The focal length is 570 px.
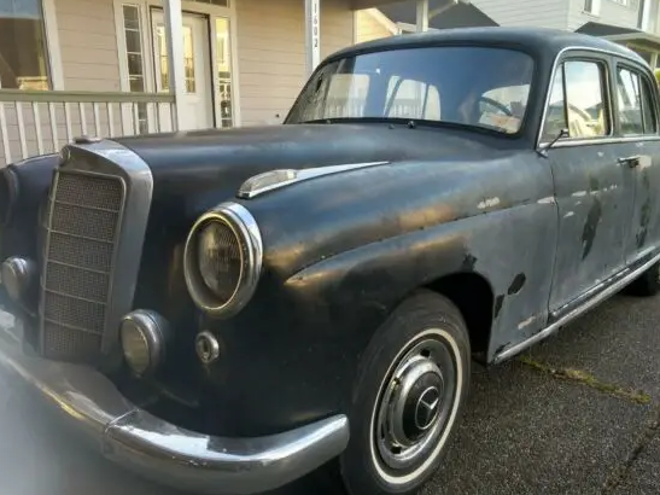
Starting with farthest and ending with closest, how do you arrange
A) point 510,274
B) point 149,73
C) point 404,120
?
point 149,73 → point 404,120 → point 510,274

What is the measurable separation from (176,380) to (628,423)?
7.28 feet

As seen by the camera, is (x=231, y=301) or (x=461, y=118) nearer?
(x=231, y=301)

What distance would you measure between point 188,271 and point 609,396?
7.99 ft

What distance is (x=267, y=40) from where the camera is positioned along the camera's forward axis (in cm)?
941

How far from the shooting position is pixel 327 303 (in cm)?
165

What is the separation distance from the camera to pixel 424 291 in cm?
204

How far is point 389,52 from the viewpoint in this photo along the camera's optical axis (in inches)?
129

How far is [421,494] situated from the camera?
2.27 m

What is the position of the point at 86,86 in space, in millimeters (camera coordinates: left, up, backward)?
(3172, 2097, -7311)

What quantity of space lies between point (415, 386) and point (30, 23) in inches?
268

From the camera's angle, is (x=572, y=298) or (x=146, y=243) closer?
(x=146, y=243)

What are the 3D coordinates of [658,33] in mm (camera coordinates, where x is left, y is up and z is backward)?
(-15435, 10078, -26514)

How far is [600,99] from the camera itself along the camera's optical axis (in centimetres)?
330

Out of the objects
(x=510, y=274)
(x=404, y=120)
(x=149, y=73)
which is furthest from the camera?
(x=149, y=73)

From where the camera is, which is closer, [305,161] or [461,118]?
[305,161]

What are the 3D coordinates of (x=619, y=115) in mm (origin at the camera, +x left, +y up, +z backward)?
(-1773, 810, -3462)

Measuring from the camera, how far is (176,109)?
656cm

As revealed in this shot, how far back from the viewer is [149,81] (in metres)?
7.95

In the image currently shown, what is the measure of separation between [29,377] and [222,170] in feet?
3.22

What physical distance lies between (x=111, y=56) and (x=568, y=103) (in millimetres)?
6395

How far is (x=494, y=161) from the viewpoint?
2391mm

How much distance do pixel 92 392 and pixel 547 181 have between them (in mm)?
2067
